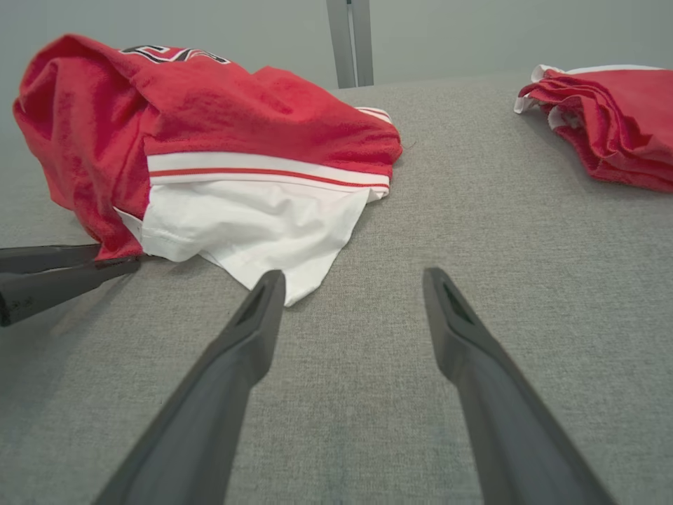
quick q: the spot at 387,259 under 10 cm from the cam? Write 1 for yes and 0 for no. 0
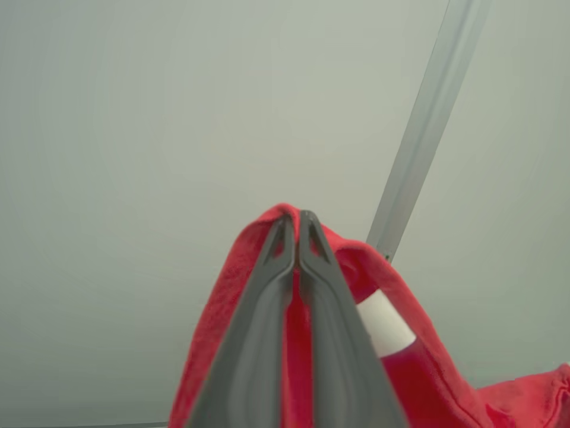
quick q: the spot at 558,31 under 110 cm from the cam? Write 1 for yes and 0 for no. 1
